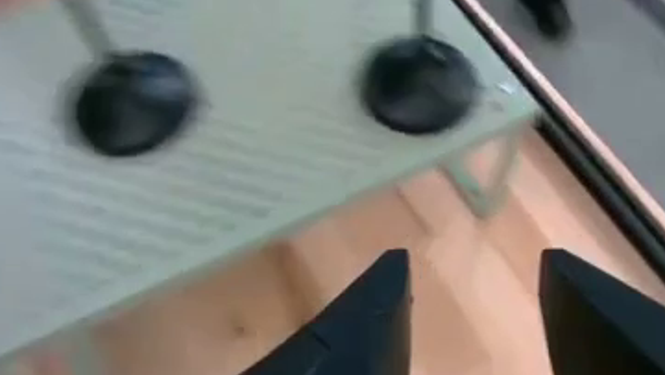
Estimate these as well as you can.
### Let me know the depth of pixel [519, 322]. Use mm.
408 mm

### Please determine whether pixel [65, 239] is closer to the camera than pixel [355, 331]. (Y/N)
N

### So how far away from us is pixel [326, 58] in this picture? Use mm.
363 mm

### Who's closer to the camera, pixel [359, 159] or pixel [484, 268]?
pixel [359, 159]

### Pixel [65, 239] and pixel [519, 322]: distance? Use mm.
284 mm

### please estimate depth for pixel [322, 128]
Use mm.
336 mm

